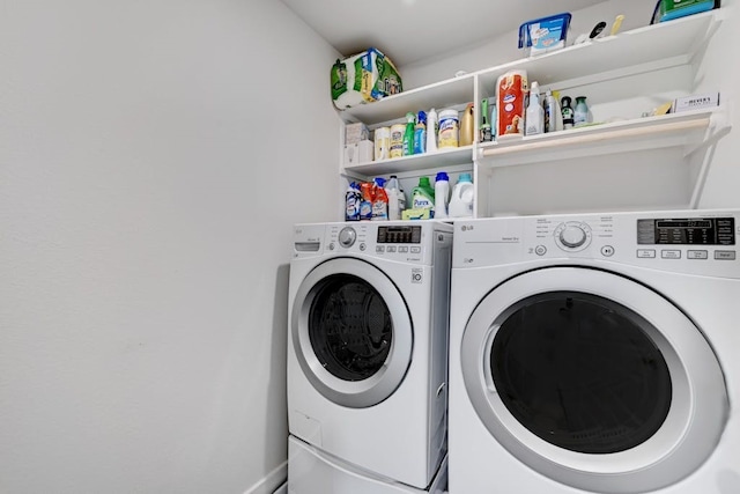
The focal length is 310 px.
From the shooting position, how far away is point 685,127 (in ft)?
3.70

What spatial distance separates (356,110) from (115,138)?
1248 millimetres

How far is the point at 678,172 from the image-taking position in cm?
132

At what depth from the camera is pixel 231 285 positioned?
1228 mm

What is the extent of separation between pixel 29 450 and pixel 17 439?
4 cm

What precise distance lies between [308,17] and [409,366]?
5.52 ft

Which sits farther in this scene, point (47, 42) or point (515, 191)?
point (515, 191)

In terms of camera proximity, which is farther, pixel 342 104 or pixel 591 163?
pixel 342 104

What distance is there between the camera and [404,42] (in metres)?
1.74

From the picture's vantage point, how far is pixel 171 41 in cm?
104

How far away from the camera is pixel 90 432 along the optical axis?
34.0 inches

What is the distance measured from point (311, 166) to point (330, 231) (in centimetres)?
56

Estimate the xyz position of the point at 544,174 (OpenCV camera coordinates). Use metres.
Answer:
(0.87, -0.37, 1.57)

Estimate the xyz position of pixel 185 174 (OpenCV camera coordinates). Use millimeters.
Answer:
(-639, -252, 1084)

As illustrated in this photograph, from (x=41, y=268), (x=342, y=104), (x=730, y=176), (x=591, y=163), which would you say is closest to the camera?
(x=41, y=268)

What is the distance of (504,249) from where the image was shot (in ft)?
3.04

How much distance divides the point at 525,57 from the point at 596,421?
147 centimetres

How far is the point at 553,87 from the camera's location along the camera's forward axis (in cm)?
153

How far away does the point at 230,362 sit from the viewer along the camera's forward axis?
122 centimetres

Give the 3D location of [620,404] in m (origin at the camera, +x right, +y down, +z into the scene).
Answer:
(0.67, 0.42, 0.84)

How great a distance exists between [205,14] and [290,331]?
122 cm

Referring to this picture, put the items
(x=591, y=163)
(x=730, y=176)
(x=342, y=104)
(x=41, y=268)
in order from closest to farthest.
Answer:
(x=41, y=268), (x=730, y=176), (x=591, y=163), (x=342, y=104)

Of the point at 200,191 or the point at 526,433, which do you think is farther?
the point at 200,191
